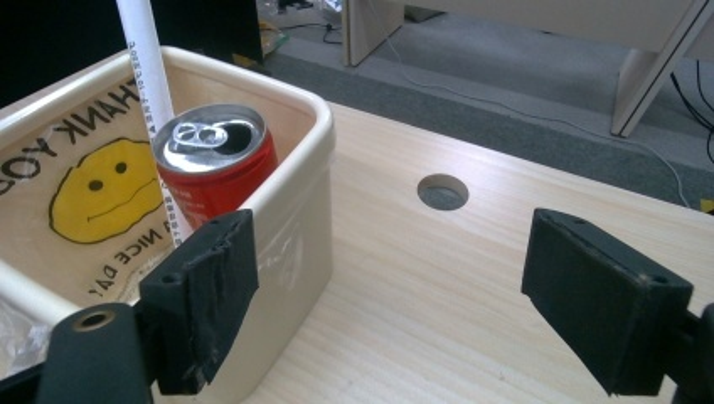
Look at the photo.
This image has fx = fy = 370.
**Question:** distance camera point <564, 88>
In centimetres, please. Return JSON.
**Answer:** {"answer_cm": 164}

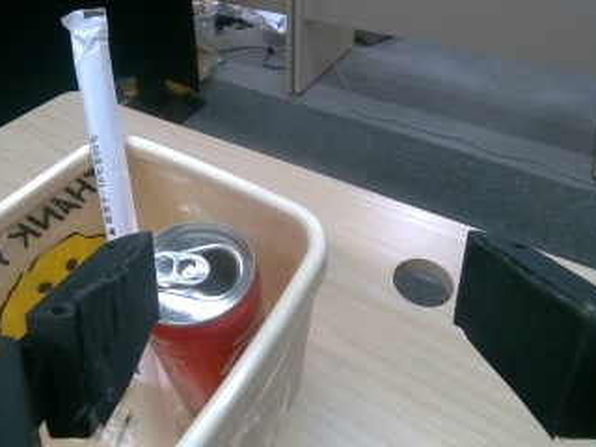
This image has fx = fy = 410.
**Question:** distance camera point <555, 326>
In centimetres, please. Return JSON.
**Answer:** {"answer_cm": 7}

